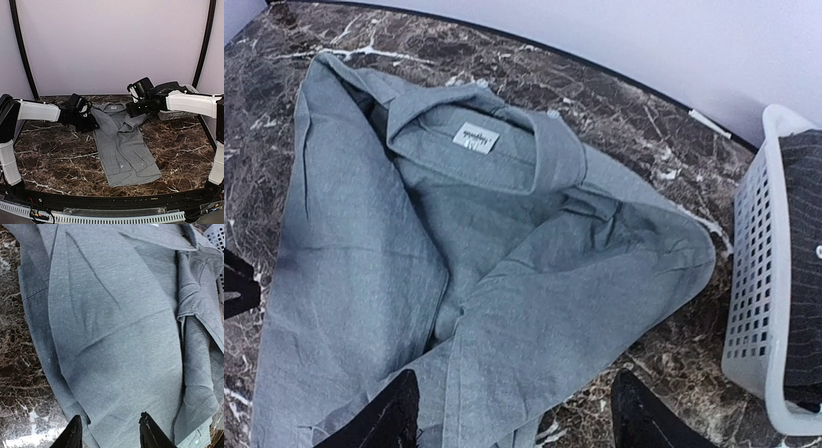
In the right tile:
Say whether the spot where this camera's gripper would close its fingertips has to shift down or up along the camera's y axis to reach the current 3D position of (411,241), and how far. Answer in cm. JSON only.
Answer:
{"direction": "up", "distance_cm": 3.9}

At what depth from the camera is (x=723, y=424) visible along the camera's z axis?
20.7cm

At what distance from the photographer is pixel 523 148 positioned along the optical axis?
0.821 feet

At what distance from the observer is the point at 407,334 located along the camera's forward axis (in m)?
0.205

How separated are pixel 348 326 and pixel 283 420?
118 millimetres

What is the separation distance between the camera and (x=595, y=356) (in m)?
0.193

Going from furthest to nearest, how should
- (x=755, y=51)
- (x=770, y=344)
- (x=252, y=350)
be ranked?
(x=755, y=51) → (x=252, y=350) → (x=770, y=344)

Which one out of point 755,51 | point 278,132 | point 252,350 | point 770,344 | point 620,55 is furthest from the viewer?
point 620,55

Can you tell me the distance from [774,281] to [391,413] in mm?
213

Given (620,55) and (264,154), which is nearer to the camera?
(264,154)

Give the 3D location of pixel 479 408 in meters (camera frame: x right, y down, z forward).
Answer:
(-0.018, 0.097, 0.149)

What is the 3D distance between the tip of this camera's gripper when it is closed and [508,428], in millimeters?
77

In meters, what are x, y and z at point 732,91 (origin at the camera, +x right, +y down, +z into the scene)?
(0.259, -0.158, 0.297)

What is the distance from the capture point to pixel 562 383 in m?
0.177

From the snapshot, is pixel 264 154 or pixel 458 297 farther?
pixel 264 154

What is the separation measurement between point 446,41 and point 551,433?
417 millimetres

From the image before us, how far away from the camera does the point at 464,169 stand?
23.9 centimetres

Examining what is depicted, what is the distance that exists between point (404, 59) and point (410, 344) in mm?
307

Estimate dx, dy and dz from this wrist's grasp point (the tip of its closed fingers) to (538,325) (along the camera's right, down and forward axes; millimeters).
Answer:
(14, 11, 98)

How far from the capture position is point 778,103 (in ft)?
0.884

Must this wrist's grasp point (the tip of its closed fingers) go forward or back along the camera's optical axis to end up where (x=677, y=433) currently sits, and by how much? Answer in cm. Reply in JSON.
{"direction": "back", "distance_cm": 3.8}

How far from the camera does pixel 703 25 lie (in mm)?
249

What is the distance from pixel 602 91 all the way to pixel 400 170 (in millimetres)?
228

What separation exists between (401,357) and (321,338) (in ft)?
0.261

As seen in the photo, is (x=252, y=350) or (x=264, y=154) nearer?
(x=252, y=350)

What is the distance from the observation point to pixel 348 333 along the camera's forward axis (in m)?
0.209

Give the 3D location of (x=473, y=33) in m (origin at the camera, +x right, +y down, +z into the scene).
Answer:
(-0.050, -0.235, 0.346)
